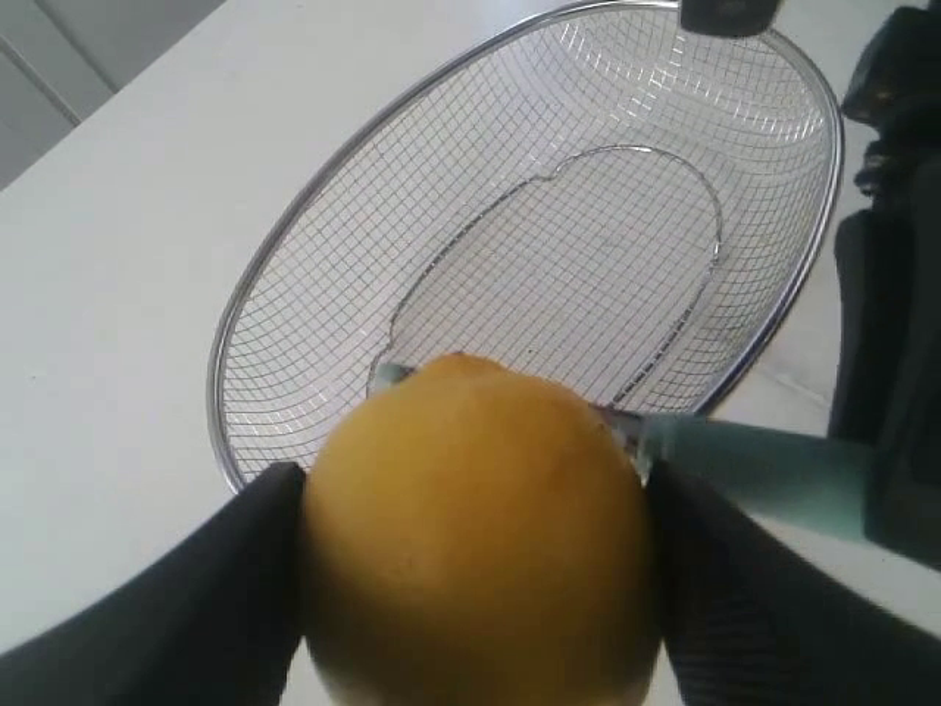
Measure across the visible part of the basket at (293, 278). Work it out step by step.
Real size ~ 25.1 cm
Edge pixels: (245, 273), (839, 172)
Apparent size = sqrt((839 - 245)**2 + (273 - 172)**2) = 603 px
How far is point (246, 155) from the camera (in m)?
0.465
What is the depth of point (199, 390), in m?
0.381
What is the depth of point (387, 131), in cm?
36.0
